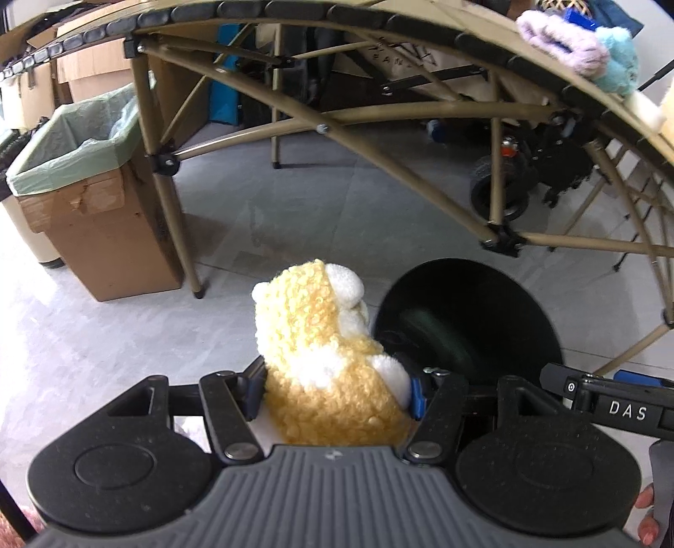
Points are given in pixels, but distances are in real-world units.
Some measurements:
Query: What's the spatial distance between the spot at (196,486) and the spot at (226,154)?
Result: 92.4 centimetres.
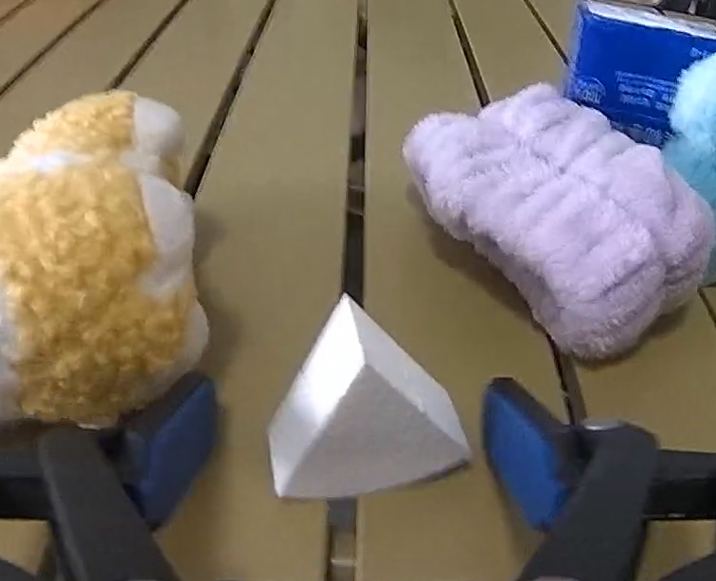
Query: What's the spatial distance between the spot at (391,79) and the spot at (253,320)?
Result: 18.6 centimetres.
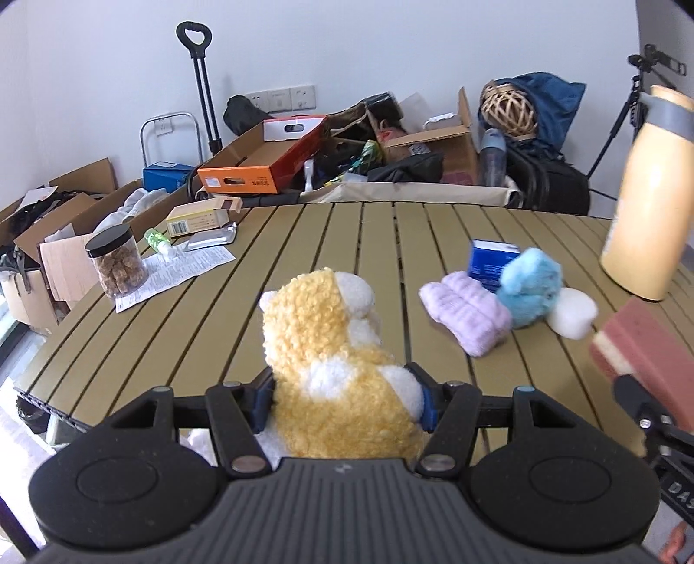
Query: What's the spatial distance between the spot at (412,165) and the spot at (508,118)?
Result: 51.2 centimetres.
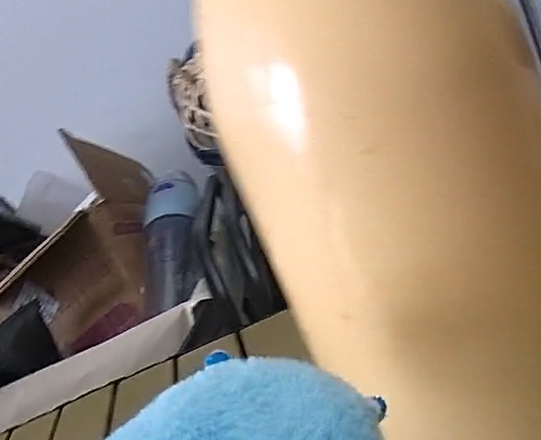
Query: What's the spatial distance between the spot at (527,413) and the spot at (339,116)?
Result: 13.6 centimetres.
